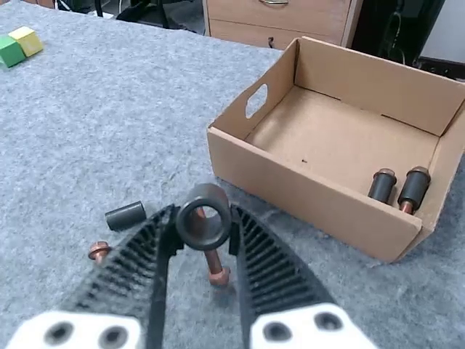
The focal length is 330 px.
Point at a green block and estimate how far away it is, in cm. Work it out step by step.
Pixel: (11, 54)
Edge pixels: (12, 38), (12, 65)
Size in the image = 65 − 38 = 27 px
Actual size ≈ 4.1 cm
Depth = focal length × actual size ÷ size in the image = 330 × 4.1 ÷ 27 = 50.1 cm
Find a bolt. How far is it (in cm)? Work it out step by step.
Pixel: (100, 249)
Edge pixels: (92, 259), (105, 242)
Size in the image = √((105 − 92)² + (259 − 242)²) = 21 px
Actual size ≈ 1.9 cm
Depth = focal length × actual size ÷ size in the image = 330 × 1.9 ÷ 21 = 29.9 cm
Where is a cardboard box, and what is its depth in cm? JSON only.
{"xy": [344, 114], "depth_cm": 39.3}
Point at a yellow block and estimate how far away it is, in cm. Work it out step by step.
Pixel: (25, 35)
Edge pixels: (20, 45), (35, 33)
Size in the image = √((35 − 20)² + (45 − 33)²) = 19 px
Actual size ≈ 3.1 cm
Depth = focal length × actual size ÷ size in the image = 330 × 3.1 ÷ 19 = 53.8 cm
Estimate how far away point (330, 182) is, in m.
0.253
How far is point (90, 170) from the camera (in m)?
0.372
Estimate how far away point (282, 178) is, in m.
0.278
